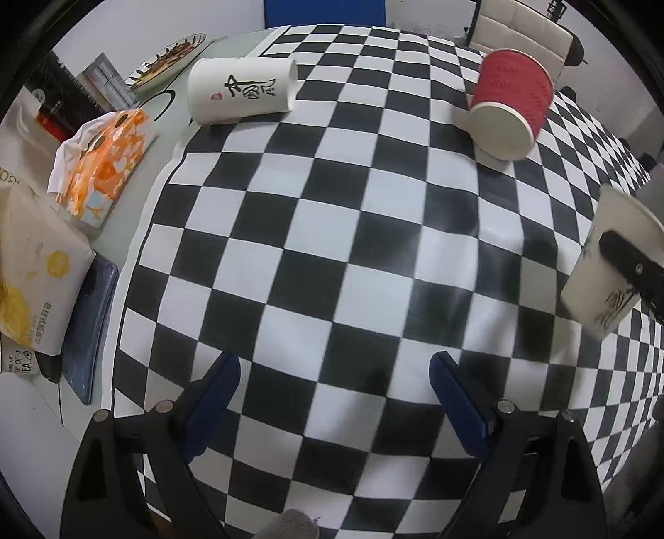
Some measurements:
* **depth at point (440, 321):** 15.5 cm
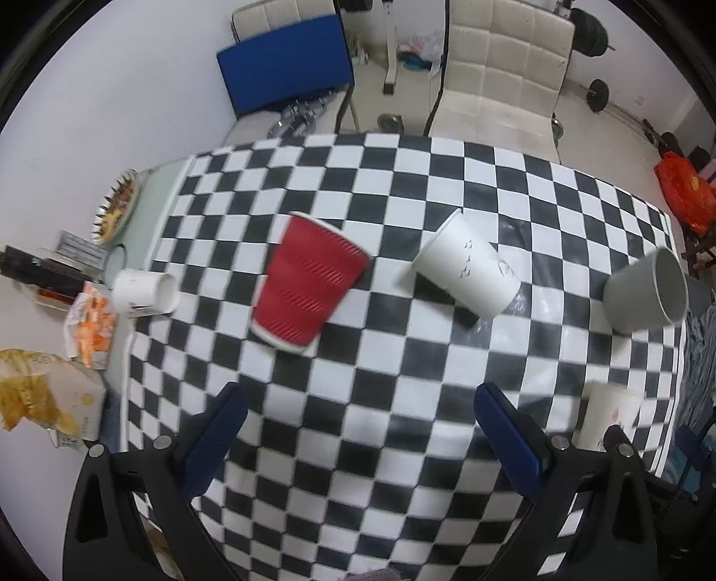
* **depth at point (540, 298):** 26.3 cm
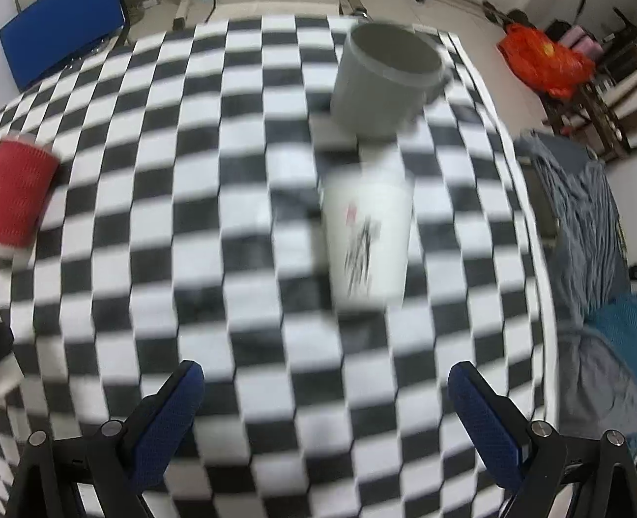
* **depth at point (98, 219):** 23.0 cm
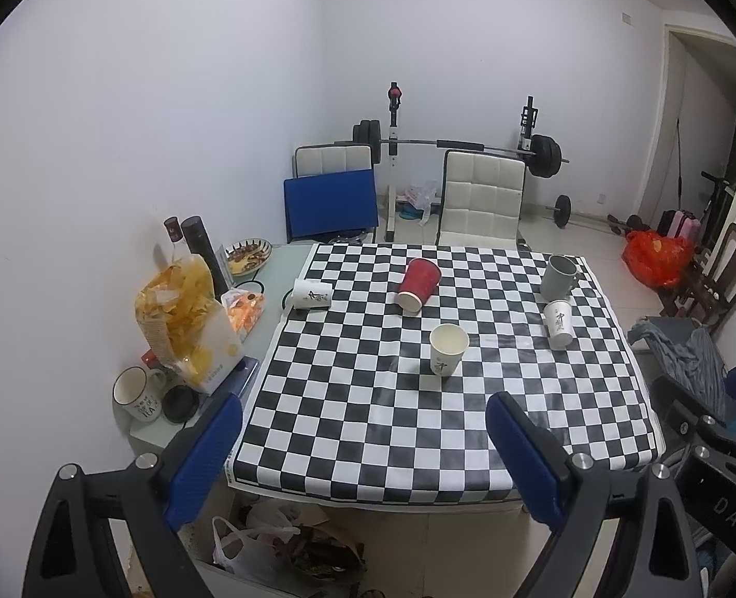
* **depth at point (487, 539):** 85.3 cm
